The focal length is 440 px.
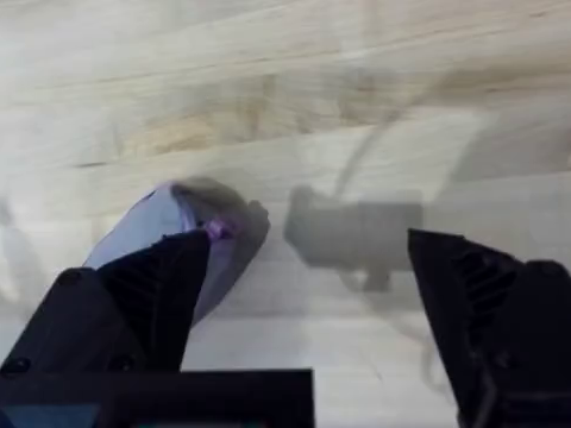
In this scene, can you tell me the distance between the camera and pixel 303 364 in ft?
1.09

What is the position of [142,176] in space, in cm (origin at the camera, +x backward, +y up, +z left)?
(-35.6, 3.0, 11.5)

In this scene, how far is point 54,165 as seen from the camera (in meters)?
0.38

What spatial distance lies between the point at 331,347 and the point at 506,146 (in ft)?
0.61

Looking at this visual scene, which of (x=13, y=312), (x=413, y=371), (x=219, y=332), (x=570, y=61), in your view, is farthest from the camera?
(x=13, y=312)

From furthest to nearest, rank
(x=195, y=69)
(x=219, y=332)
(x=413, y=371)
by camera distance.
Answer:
1. (x=219, y=332)
2. (x=195, y=69)
3. (x=413, y=371)

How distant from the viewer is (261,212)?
328 millimetres

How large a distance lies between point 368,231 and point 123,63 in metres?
0.23

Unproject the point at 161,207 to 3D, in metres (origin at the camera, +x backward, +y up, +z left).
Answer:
(-0.318, 0.005, 0.089)

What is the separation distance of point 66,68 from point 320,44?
215 mm

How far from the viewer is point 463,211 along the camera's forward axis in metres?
0.28

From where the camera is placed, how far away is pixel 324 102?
30.2 centimetres

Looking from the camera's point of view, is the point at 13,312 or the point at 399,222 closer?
the point at 399,222

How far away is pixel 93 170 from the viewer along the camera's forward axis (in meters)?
0.37

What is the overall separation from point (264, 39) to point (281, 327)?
0.21 meters

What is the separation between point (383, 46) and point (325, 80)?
1.74 inches

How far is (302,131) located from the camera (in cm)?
31.0

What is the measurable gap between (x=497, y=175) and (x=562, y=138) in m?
0.04

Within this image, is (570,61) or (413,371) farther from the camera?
(413,371)

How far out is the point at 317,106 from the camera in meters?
0.30

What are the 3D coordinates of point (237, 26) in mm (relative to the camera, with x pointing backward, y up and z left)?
(-314, 136, 35)

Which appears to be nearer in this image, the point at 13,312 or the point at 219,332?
the point at 219,332

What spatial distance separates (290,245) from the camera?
1.064ft
